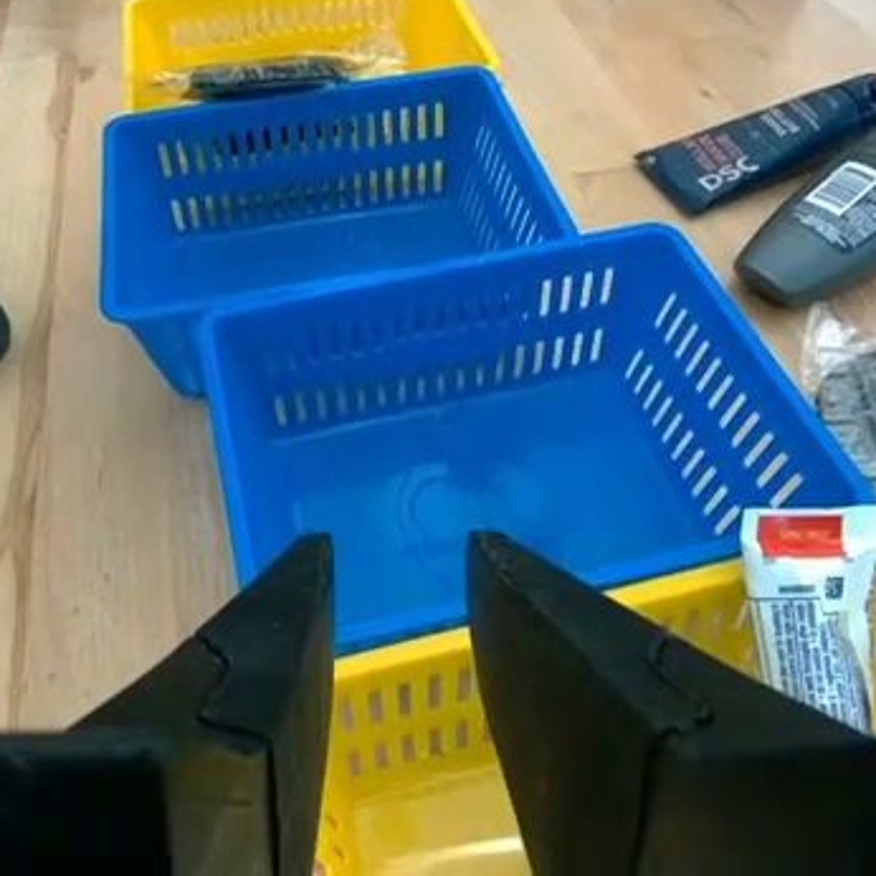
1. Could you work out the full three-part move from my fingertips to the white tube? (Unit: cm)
Right 9.5 cm, down 4.2 cm and forward 5.2 cm
